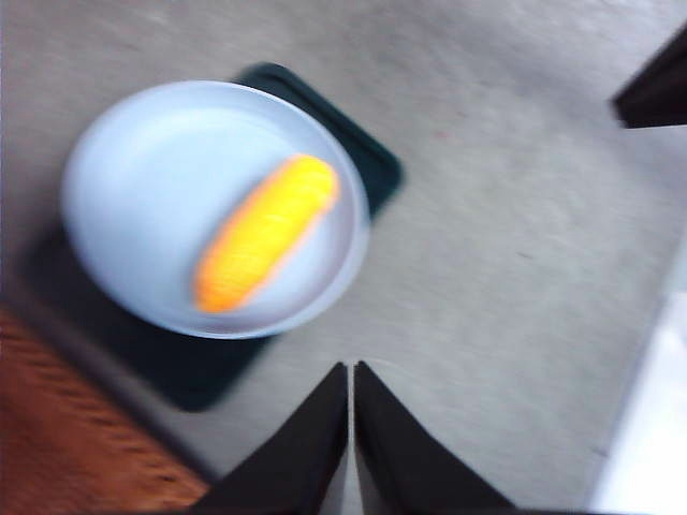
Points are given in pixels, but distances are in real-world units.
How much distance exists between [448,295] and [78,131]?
319 mm

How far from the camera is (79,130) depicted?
380mm

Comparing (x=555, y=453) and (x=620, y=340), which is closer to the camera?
(x=555, y=453)

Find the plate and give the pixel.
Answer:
(140, 172)

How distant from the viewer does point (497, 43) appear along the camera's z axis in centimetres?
53.3

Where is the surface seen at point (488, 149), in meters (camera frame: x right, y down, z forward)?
(0.133, -0.105, 0.473)

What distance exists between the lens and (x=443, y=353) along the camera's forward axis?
0.381 metres

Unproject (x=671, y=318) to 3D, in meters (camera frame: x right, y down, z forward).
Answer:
(0.293, 0.055, 0.449)

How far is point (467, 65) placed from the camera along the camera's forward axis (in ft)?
1.669

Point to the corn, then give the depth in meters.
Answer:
(265,230), 0.339 meters

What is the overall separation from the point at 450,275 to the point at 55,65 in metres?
0.365

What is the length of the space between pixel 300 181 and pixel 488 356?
0.203 metres

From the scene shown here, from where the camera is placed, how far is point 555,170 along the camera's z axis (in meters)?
0.484

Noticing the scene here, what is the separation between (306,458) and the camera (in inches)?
3.09

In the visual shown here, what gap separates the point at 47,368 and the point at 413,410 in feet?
0.773

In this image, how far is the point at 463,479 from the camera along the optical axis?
0.073 meters

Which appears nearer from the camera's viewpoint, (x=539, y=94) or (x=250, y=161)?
(x=250, y=161)

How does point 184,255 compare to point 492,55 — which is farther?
point 492,55

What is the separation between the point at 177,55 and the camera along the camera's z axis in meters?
0.427
